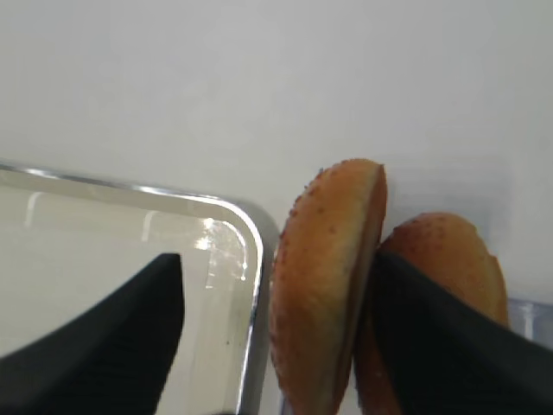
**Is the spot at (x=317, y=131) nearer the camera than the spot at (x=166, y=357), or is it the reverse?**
The spot at (x=166, y=357).

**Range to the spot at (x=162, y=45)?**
The spot at (x=162, y=45) sits about 246 mm away.

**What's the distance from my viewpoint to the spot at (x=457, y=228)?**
It's roughly 144 mm from the lens.

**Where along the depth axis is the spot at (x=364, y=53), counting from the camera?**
Close to 236 mm.

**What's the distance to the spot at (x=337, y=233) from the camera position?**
The depth is 115 mm.

